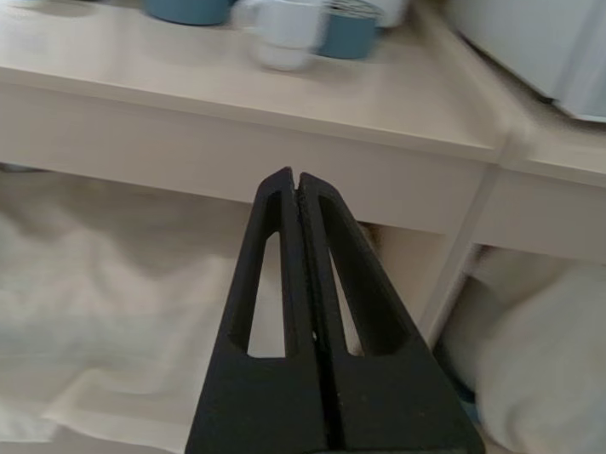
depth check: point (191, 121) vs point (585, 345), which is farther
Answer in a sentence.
Of point (191, 121) and point (585, 345), the one sitting further away is point (585, 345).

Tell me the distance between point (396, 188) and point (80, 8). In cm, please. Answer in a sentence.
The straight-line distance between point (396, 188) and point (80, 8) is 43.5 cm.

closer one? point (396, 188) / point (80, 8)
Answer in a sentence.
In this photo, of point (396, 188) and point (80, 8), the one closer to the camera is point (396, 188).

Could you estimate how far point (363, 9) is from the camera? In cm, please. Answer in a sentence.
The depth at point (363, 9) is 68.3 cm.

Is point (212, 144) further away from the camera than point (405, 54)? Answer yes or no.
No

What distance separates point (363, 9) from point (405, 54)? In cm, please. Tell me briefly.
Straight-line distance, point (363, 9) to point (405, 54): 8.5 cm.

